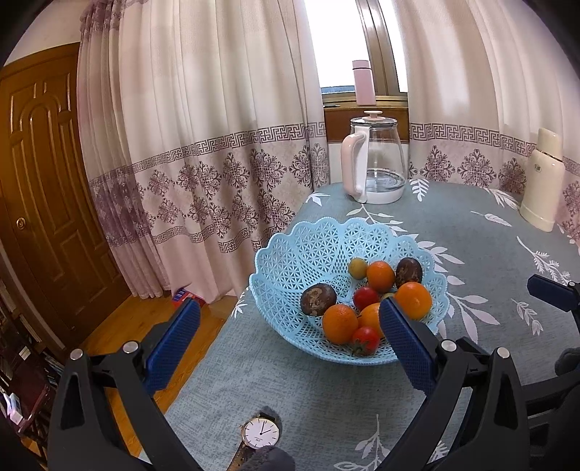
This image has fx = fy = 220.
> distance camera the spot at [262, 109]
about 0.623 m
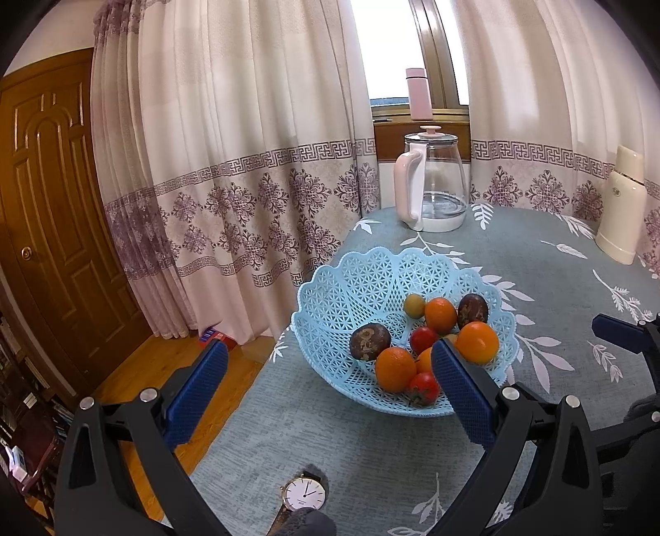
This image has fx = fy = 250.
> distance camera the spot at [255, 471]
about 0.152 m
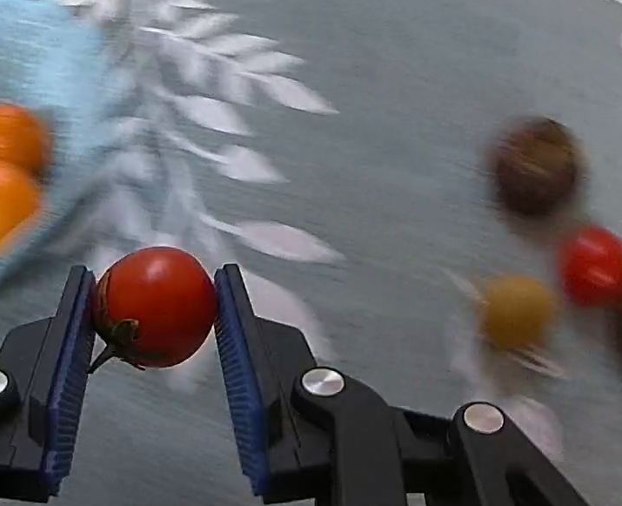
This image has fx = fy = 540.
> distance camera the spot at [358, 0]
about 0.303 m
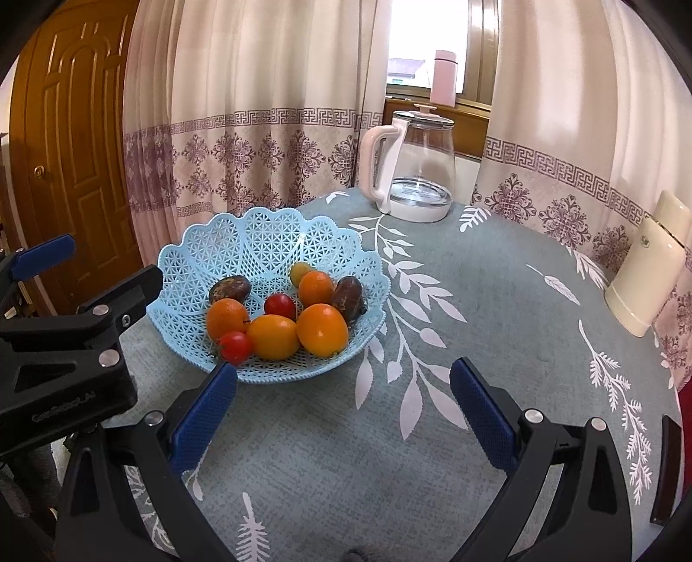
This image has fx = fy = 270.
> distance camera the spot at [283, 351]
about 0.199 m
